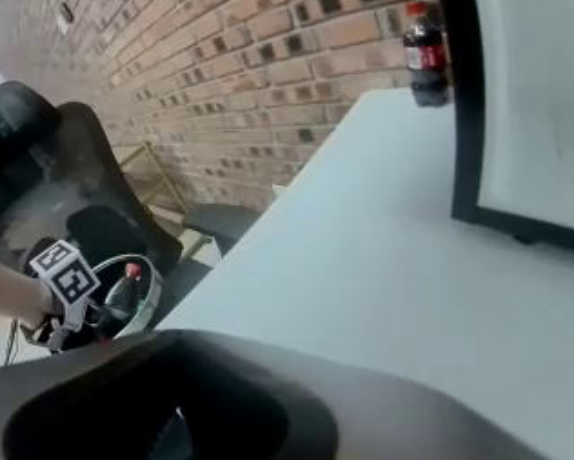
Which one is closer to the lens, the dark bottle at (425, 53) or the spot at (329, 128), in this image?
The nearer one is the dark bottle at (425, 53).
